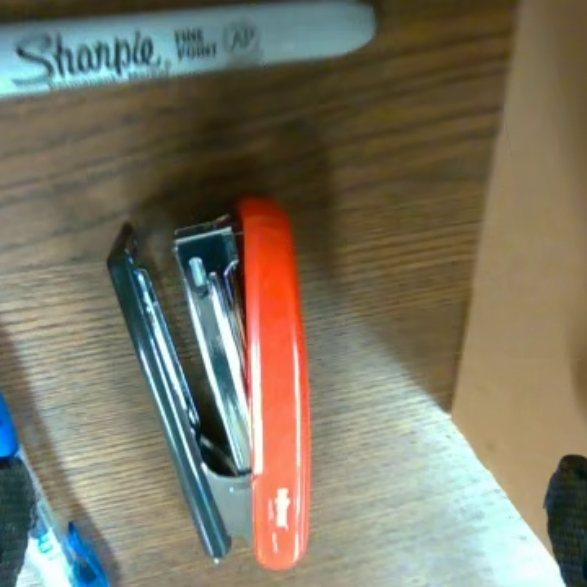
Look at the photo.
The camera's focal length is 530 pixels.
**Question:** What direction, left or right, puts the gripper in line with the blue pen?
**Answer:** left

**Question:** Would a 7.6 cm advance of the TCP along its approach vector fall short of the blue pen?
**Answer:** No

